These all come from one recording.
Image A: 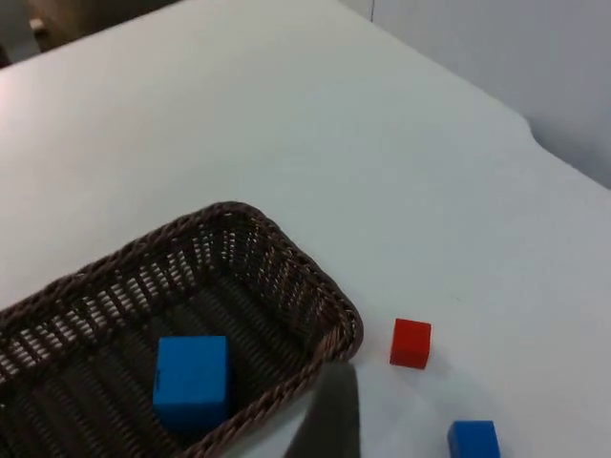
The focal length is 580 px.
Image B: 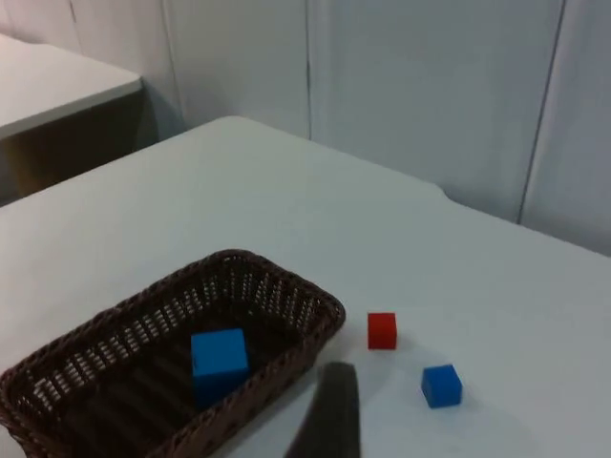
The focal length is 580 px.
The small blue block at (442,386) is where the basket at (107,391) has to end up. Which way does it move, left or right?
right
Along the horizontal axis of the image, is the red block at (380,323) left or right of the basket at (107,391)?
right
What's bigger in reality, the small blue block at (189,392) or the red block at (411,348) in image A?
the small blue block
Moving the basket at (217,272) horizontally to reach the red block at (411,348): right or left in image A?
right
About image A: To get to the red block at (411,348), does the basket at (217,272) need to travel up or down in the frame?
down
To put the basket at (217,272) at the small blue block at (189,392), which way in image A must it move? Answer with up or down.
down
